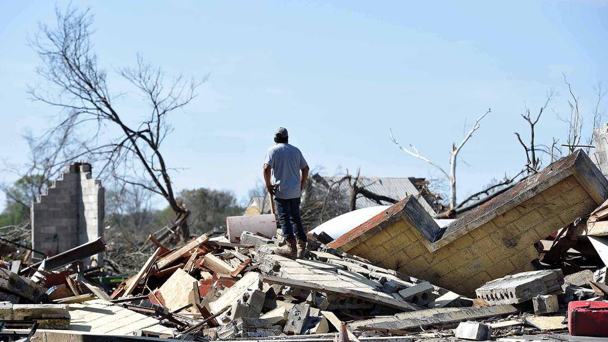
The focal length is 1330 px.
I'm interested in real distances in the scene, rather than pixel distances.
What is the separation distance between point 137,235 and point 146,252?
45.0 ft

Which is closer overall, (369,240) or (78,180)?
(369,240)

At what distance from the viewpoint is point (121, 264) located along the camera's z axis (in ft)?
120

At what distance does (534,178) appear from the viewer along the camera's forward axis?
18.9m

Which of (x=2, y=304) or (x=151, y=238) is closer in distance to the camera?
(x=2, y=304)

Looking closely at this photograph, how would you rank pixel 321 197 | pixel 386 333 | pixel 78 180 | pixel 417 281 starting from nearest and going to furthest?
pixel 386 333 → pixel 417 281 → pixel 78 180 → pixel 321 197

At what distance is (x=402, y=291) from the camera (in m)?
15.8

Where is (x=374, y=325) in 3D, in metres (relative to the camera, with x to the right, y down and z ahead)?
(0.70, 1.55, 13.34)

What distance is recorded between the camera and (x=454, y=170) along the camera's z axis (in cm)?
5131

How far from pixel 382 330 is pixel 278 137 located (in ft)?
16.0

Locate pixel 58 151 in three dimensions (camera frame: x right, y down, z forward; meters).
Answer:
(-7.89, -0.64, 42.78)

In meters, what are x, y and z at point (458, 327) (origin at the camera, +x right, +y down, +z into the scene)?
(1.46, 1.49, 12.63)

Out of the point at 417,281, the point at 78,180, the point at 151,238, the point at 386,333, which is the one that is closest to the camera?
the point at 386,333

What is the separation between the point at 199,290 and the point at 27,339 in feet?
22.3

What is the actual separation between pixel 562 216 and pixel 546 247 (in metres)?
1.66

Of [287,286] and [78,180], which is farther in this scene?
[78,180]

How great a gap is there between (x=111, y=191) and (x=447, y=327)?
57.5 metres

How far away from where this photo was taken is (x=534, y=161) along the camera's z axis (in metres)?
37.2

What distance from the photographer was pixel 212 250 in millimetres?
20453

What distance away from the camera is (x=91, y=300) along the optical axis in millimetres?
17016

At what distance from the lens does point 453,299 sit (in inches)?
628

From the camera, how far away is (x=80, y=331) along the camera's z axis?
1365 centimetres

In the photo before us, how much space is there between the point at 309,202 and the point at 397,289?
26.8 m
